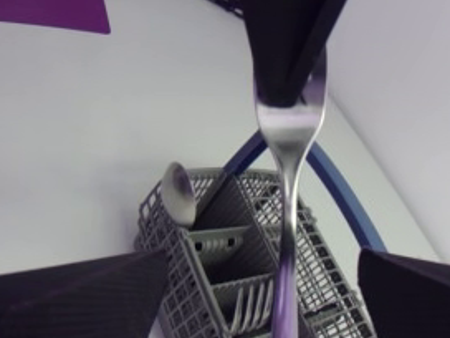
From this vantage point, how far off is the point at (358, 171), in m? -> It's about 0.746 m away.
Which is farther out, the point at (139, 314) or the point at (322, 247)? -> It would be the point at (322, 247).
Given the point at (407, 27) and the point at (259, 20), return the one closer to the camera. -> That's the point at (259, 20).
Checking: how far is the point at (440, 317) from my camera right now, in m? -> 0.058 m from the camera.
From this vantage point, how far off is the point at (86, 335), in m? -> That's 0.068 m.
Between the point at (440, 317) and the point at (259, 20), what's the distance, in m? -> 0.083 m or so.
